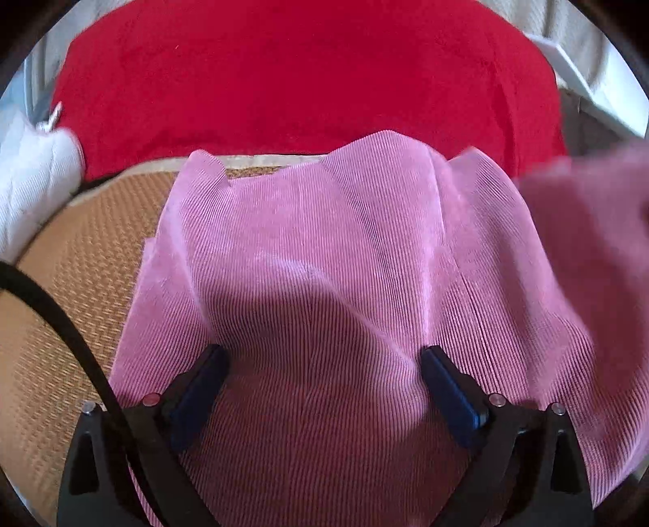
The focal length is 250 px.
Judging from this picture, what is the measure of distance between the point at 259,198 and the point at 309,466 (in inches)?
6.03

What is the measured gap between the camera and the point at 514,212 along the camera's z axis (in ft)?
0.384

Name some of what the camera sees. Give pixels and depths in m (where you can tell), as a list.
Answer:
- pink ribbed garment (324, 262): 0.133 m
- woven mat (81, 250)
- white quilted cushion (28, 182)
- black cable (61, 325)
- large red cloth (303, 80): 0.259 m

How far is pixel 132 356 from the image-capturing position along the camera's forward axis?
9.2cm

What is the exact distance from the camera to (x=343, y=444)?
0.088 m

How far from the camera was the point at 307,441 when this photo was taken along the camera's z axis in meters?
0.089

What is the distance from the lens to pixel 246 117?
0.906 ft

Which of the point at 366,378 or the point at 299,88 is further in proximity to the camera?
the point at 299,88

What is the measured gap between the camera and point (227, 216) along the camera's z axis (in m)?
0.145

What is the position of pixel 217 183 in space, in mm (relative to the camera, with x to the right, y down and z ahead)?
(-74, -63, 153)

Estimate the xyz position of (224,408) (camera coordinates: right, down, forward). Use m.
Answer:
(-0.046, 0.061, 0.095)

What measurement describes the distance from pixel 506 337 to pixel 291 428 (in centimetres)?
11.7

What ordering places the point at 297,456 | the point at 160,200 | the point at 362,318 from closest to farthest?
the point at 297,456, the point at 362,318, the point at 160,200

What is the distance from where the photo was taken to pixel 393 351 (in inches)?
4.42

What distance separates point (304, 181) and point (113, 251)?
0.602ft

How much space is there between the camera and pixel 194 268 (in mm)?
127

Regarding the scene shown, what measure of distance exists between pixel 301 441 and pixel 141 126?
0.441 metres

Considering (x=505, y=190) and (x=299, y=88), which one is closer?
(x=505, y=190)
